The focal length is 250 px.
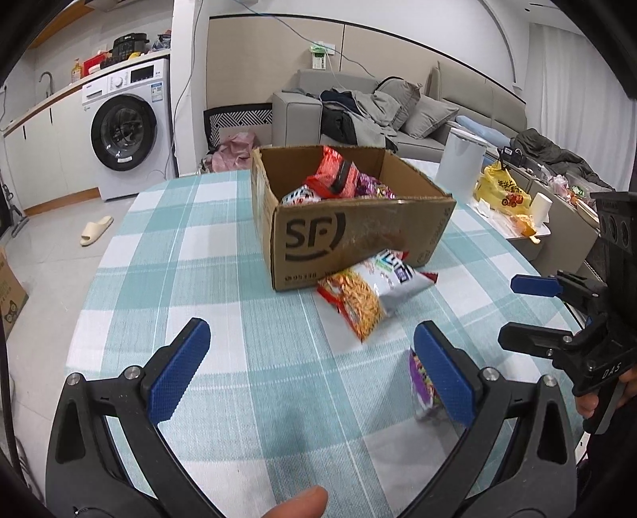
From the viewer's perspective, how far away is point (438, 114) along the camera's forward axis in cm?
158.4

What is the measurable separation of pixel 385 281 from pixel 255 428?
0.180 m

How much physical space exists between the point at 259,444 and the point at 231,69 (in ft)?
7.540

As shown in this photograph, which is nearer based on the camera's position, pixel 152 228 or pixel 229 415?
pixel 229 415

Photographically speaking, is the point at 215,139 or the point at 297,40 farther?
the point at 215,139

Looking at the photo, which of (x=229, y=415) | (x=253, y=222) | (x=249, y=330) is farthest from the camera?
(x=253, y=222)

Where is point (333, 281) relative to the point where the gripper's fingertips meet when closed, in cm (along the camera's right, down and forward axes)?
(2.4, -0.1, 13.3)

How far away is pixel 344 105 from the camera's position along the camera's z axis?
1.462 meters

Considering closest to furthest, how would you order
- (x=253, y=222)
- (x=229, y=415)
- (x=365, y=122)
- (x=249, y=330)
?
1. (x=229, y=415)
2. (x=249, y=330)
3. (x=253, y=222)
4. (x=365, y=122)

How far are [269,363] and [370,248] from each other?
16.3 cm

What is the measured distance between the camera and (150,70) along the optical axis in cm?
95.8

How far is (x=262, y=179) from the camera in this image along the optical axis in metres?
0.256

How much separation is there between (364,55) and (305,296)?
2.325 meters

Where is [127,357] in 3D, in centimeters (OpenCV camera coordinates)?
(-19.3, 11.3, 18.5)

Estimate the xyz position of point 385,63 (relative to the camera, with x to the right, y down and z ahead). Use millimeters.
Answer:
(691, -1751, 1733)

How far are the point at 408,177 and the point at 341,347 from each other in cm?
26.0

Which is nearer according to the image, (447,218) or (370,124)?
(447,218)

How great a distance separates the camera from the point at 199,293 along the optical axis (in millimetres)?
270

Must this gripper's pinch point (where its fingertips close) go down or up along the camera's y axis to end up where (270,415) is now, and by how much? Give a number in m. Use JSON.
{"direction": "down", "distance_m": 0.107}

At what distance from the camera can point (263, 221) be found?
10.81 inches

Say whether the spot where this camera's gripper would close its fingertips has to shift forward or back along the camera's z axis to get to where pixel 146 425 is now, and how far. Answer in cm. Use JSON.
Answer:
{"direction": "back", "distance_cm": 8.9}

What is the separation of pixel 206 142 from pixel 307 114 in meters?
1.100

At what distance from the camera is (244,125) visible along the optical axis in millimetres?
1957

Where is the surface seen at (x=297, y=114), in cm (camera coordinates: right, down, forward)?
(-8.6, -80.2, 130.3)

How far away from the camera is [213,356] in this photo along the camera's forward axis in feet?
0.690

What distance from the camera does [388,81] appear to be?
158.6 cm

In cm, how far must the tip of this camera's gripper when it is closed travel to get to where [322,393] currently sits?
11.3
